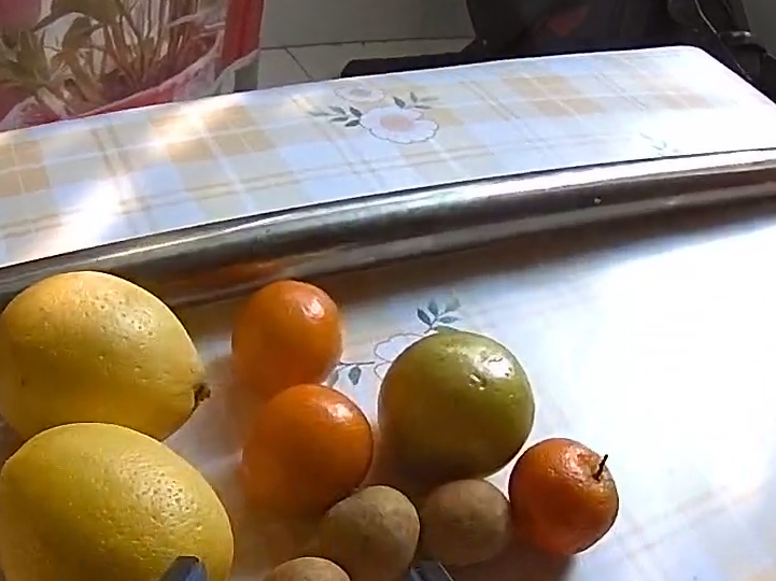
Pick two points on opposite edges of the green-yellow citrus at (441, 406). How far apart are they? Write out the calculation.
Real span ~ 4.7 cm
Opposite edges: (378, 406), (533, 406)
Span in the image = 533 - 378 = 155 px
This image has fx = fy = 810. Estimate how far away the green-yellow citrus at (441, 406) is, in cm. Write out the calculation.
Depth = focal length * real span / span in the image = 810 * 4.7 / 155 = 24.6 cm
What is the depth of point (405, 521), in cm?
21.9
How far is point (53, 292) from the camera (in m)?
0.216
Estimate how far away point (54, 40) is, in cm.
71.2
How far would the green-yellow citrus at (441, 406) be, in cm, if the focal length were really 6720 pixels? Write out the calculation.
Depth = focal length * real span / span in the image = 6720 * 4.7 / 155 = 203.8 cm
